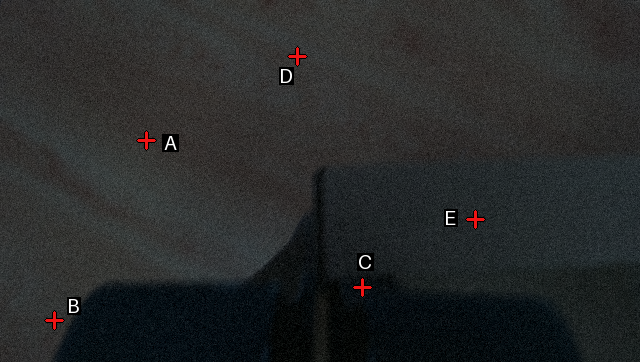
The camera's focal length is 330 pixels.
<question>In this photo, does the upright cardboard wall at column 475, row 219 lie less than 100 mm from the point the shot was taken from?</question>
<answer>Yes.</answer>
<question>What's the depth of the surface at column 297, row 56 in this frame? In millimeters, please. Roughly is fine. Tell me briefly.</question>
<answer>Estimated at 244 mm.</answer>
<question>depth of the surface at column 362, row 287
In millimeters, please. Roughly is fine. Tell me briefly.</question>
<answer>Its depth is about 75 mm.</answer>
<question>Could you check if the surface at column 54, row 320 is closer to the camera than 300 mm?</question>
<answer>Yes.</answer>
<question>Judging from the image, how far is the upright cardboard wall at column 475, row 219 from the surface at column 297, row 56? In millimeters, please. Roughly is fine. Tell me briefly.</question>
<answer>My estimate is 202 mm.</answer>
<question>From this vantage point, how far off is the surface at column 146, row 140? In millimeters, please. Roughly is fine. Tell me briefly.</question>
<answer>Roughly 224 mm from the viewpoint.</answer>
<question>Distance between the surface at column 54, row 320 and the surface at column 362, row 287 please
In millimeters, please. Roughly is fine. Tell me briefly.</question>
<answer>Estimated: 219 mm.</answer>
